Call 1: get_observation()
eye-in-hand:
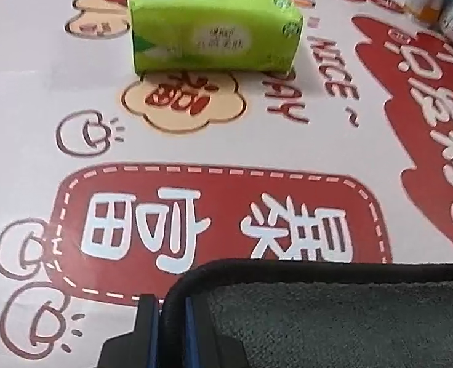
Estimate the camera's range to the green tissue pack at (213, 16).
about 26cm
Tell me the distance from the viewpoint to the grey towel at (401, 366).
about 15cm
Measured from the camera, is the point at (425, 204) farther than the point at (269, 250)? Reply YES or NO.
YES
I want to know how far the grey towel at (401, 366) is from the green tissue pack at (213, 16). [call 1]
about 25cm
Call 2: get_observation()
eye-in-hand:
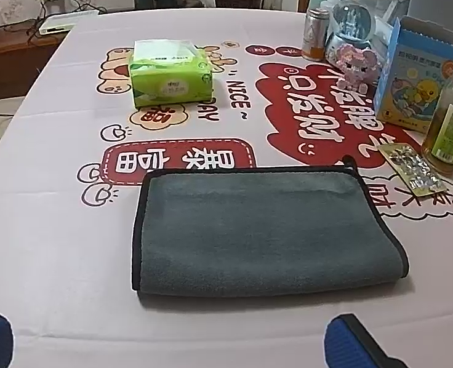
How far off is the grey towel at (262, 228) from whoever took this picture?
about 43cm
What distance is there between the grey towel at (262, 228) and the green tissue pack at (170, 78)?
about 30cm
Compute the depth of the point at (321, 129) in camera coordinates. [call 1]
about 29cm
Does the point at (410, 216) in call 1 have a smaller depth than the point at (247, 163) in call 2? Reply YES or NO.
YES
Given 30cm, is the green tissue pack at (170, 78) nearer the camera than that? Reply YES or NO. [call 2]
NO
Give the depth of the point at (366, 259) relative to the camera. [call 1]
about 22cm
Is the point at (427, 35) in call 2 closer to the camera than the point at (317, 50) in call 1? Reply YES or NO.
NO
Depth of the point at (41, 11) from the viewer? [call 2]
about 206cm
